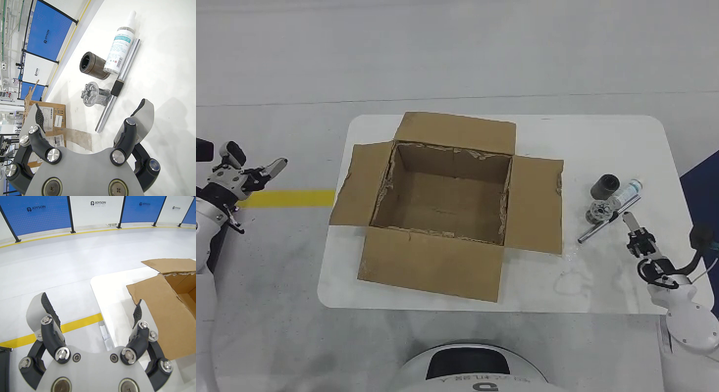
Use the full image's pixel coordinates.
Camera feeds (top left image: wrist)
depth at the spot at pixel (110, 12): 277 mm
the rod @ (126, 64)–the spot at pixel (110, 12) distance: 228 mm
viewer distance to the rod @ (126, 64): 194 mm
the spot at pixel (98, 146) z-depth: 235 mm
